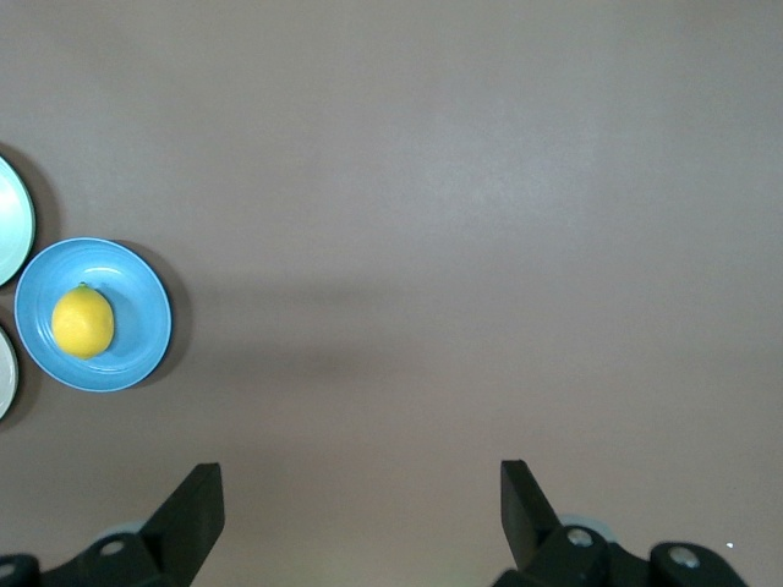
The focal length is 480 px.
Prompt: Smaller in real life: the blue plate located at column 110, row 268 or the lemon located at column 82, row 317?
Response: The lemon.

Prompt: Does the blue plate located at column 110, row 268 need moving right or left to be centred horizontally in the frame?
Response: Right.

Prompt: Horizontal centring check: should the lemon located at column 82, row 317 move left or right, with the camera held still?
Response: Right.

